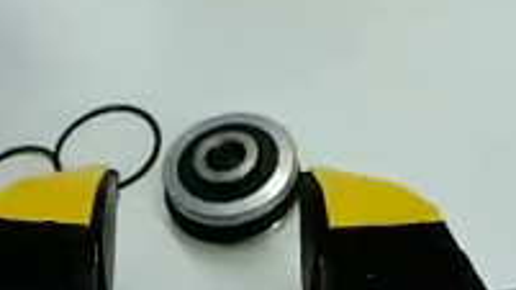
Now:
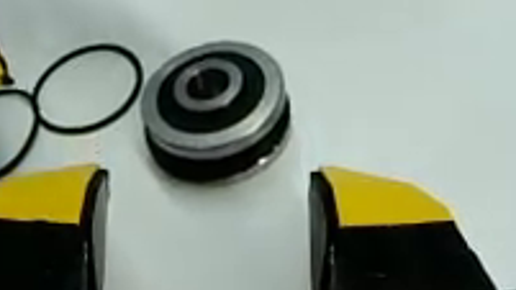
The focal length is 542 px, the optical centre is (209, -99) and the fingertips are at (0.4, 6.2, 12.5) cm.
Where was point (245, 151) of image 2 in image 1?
[259, 219]
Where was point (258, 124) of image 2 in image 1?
[271, 195]
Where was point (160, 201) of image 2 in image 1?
[179, 262]
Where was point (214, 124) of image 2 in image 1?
[231, 194]
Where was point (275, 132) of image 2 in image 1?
[287, 200]
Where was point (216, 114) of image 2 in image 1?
[233, 185]
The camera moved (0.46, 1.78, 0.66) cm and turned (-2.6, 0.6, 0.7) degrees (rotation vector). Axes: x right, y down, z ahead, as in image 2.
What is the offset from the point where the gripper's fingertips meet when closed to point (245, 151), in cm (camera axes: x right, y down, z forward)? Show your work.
Same point in image 1: (259, 219)
Lens distortion: too large to triangulate
Estimated depth ~ 13.6 cm
Right of the camera ~ 1.0 cm
Down from the camera ~ 6.8 cm
Offset = (right, down, depth) - fingertips = (1.0, 6.8, 13.6) - (0.4, 6.2, 12.5) = (0.6, 0.6, 1.1) cm
Between the fingers? maybe
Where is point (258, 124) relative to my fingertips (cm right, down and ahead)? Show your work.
Same point in image 1: (271, 195)
Lens distortion: too large to triangulate
Estimated depth ~ 13.5 cm
Right of the camera ~ 1.3 cm
Down from the camera ~ 5.9 cm
Offset = (right, down, depth) - fingertips = (1.3, 5.9, 13.5) - (0.4, 6.2, 12.5) = (0.9, -0.3, 1.0) cm
Between the fingers? maybe
